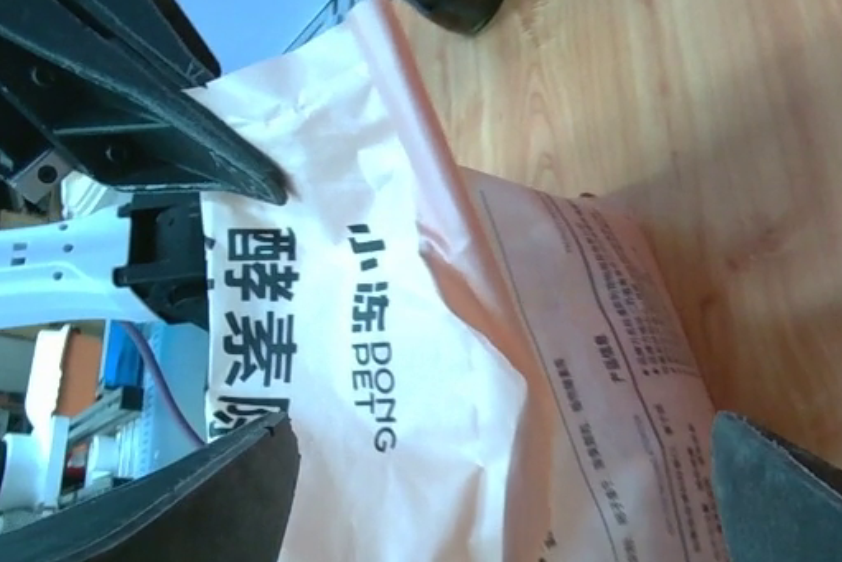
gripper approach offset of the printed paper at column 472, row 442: 0.012 m
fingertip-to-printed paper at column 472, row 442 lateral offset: left 0.002 m
